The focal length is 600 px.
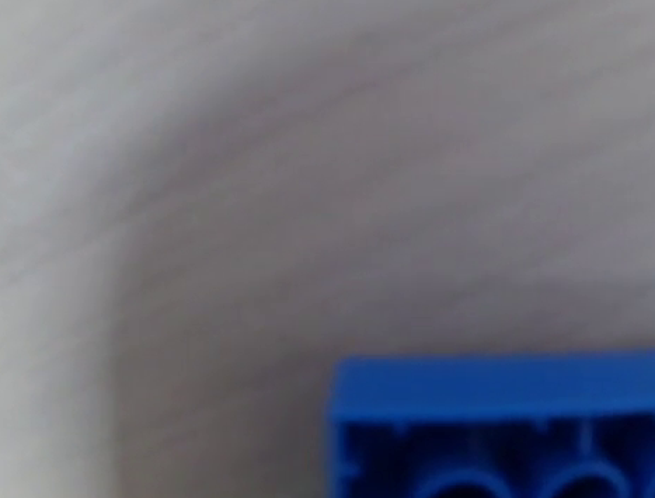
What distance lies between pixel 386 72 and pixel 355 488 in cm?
5.3

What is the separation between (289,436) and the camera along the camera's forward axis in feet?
0.28

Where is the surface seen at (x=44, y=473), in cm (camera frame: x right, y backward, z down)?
(-5.1, -9.1, 4.0)

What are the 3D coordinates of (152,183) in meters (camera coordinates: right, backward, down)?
(-0.025, -0.080, -0.010)

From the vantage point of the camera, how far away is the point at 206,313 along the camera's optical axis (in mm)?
83

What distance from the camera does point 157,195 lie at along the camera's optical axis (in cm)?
8.1

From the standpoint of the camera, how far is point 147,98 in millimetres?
79

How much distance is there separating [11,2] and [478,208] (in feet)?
0.26

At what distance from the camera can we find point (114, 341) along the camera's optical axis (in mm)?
85

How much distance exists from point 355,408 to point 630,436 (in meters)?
0.04

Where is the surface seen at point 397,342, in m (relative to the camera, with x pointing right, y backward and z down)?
(0.010, -0.081, 0.013)

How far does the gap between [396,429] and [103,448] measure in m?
0.05

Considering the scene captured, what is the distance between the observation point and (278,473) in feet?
0.28

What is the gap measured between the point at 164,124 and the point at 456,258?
0.04 m

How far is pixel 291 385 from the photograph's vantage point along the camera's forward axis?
8.3cm

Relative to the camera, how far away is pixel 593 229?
0.248ft

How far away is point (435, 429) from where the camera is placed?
0.218 feet

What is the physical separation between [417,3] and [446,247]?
3.4 cm
